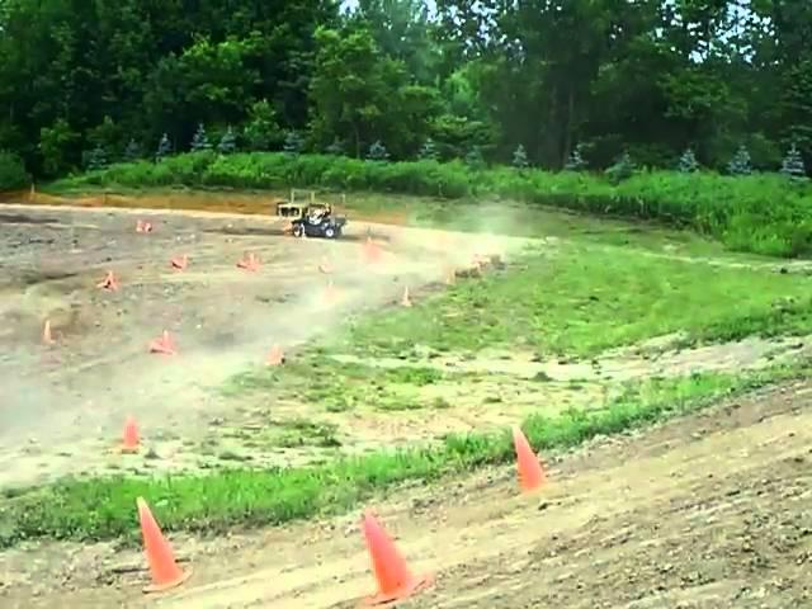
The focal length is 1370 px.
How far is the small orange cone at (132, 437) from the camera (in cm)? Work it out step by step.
Opposite edges: (133, 417), (129, 452)
Actual size ~ 36.0 cm
Size in pixels = sqrt((133 - 129)**2 + (452 - 417)**2) = 35 px
Distance = focal length * actual size / size in pixels = 1370 * 36.0 / 35 = 1409.1 cm
